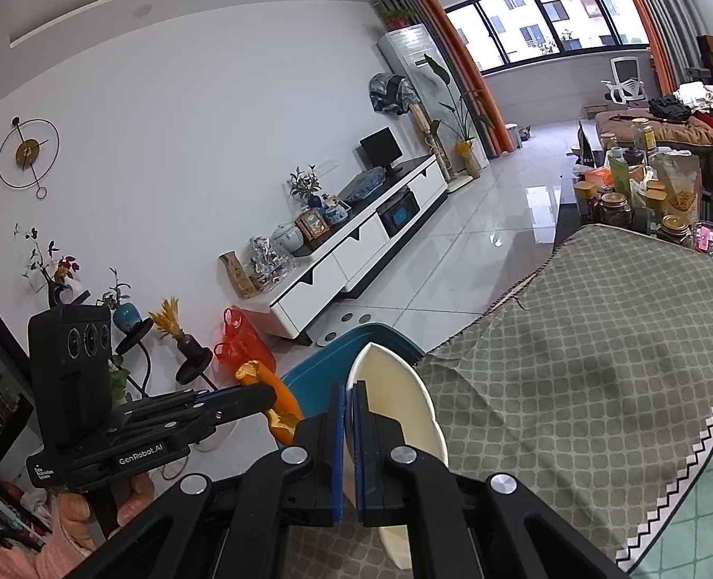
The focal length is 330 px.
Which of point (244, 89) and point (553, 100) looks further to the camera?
point (553, 100)

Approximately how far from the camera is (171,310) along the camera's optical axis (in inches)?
55.32

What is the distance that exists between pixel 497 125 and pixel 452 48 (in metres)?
0.979

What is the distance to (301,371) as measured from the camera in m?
0.446

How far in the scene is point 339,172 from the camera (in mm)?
2344

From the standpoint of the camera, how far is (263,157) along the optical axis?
6.212 feet

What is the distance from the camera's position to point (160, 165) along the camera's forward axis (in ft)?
4.725

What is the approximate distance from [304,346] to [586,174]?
1617 millimetres

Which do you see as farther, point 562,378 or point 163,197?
point 163,197

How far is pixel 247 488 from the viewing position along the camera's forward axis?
2.41 inches

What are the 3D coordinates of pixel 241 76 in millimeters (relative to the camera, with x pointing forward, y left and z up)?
(1752, 760, 1471)

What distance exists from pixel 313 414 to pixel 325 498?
421 millimetres

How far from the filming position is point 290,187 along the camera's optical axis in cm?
204.1

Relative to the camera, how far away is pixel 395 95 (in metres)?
2.612

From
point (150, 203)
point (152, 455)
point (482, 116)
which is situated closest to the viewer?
point (152, 455)

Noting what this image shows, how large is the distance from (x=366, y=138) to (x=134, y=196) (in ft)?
6.030

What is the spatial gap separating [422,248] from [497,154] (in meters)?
1.911

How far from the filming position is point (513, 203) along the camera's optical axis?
2.098 meters

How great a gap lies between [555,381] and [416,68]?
3.355 meters

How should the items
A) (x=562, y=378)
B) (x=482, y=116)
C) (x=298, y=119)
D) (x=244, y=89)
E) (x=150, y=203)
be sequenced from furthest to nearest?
(x=482, y=116), (x=298, y=119), (x=244, y=89), (x=150, y=203), (x=562, y=378)

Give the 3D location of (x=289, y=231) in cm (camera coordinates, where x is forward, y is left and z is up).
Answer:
(190.3, 40.4, 35.2)

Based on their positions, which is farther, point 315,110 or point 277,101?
point 315,110

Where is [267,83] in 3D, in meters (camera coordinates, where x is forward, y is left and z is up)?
(1.898, 0.608, 1.476)
